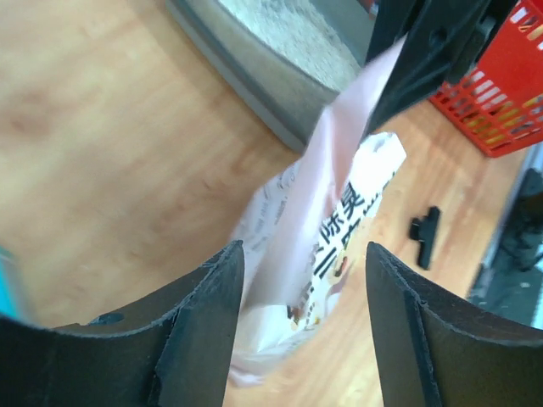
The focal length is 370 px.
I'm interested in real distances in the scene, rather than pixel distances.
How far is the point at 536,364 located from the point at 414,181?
53.7cm

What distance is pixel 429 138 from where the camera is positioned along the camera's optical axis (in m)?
0.586

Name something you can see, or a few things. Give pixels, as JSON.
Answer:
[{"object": "film", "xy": [315, 220]}]

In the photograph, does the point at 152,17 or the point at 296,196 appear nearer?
the point at 296,196

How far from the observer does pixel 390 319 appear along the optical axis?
10.4cm

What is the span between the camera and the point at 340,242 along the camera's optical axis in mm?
255

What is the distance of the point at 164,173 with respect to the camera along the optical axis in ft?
1.417

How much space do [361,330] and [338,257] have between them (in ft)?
0.728

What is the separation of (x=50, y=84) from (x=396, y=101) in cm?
38.7

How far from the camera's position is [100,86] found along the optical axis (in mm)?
445

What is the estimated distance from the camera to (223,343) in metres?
0.115

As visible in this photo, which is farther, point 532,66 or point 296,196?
point 532,66

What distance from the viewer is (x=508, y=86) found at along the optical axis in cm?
49.6

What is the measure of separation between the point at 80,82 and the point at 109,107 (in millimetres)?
42

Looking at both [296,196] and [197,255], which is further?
[197,255]

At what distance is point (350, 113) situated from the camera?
0.177 m

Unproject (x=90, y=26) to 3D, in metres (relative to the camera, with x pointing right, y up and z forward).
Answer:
(-0.218, 0.215, 0.467)

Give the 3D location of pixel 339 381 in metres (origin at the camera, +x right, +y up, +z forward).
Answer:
(0.078, -0.202, 0.408)
